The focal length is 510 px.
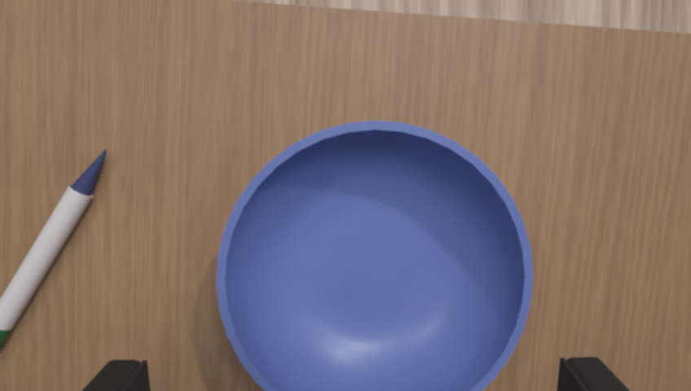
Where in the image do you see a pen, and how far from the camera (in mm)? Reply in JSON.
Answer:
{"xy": [47, 247], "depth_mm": 194}

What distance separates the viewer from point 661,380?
0.214 metres

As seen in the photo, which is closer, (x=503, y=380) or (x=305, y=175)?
(x=305, y=175)

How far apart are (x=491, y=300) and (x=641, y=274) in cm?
7.0

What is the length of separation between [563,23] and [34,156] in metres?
0.216

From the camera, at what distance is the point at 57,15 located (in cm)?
19.6

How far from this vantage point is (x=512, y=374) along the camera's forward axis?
21.2 centimetres

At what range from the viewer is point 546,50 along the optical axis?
20.3 centimetres

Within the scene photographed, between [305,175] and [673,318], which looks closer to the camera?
[305,175]

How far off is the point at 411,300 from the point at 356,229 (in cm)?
3.6

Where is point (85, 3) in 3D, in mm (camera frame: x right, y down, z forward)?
(-100, -74, 196)

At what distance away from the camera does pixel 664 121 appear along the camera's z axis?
20.6 cm

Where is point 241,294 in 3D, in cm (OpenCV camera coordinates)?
(-3.8, 3.6, 18.5)

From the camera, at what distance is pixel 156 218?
20.3cm

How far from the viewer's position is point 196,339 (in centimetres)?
20.7

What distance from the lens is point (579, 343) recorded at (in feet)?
0.695

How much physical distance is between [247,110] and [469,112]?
3.47 inches

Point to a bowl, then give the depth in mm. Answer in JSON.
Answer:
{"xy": [375, 265], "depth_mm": 203}
